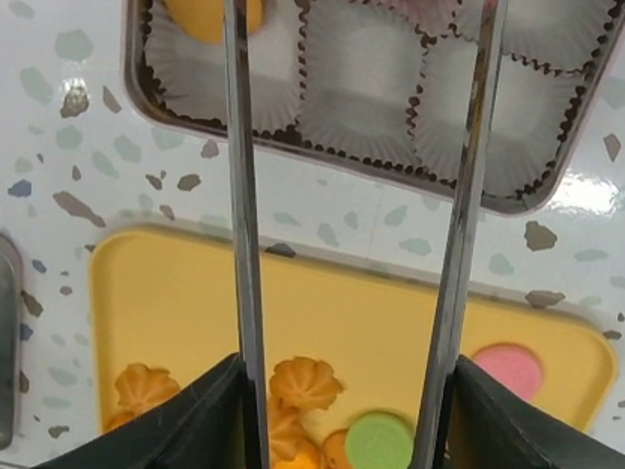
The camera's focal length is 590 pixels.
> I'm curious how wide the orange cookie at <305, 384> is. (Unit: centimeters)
4.1
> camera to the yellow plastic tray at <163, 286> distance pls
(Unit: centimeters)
34.9
